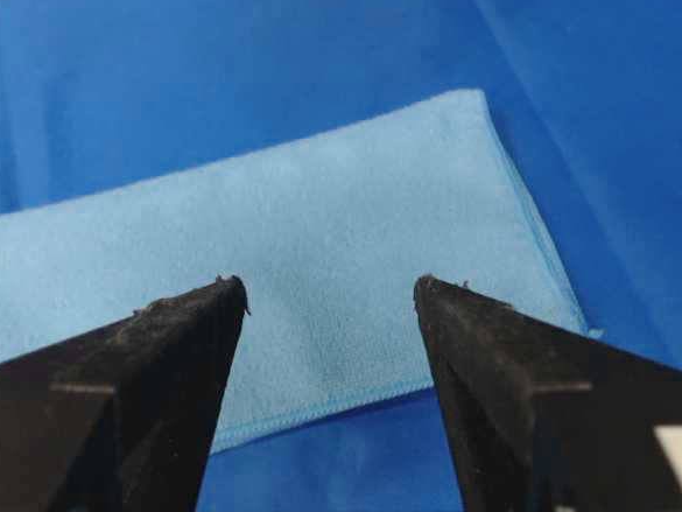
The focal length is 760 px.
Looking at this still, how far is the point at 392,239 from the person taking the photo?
1.155 ft

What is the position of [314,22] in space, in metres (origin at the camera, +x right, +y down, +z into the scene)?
(-0.015, -0.134, 0.435)

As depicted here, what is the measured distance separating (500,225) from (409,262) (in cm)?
4.7

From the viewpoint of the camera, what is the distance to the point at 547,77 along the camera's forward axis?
0.401m

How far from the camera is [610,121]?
381 millimetres

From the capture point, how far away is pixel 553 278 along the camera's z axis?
335 millimetres

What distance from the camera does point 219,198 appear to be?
0.363 metres

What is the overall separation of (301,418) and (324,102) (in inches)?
6.94

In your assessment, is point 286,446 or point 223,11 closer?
point 286,446

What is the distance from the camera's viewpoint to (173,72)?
422 millimetres

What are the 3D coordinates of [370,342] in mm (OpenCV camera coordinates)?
(13, 37, 325)

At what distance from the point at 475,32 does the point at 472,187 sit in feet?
0.359

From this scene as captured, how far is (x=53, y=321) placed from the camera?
0.333 metres

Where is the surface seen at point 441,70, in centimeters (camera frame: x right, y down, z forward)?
(5.4, -10.0, 40.9)

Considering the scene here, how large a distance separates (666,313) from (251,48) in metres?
0.258

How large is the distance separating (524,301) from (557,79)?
0.446ft

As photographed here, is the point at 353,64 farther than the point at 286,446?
Yes

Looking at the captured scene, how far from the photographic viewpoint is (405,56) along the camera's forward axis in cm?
41.6

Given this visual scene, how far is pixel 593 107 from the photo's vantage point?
1.271ft

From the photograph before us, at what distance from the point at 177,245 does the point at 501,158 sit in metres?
0.161
